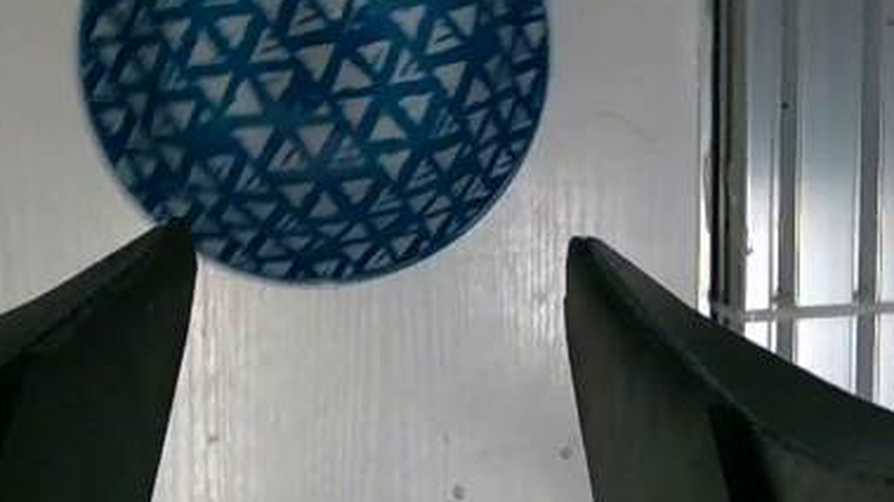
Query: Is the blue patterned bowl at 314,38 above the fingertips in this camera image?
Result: yes
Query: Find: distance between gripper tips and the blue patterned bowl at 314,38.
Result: 0.134 metres
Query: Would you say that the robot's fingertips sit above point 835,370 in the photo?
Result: yes
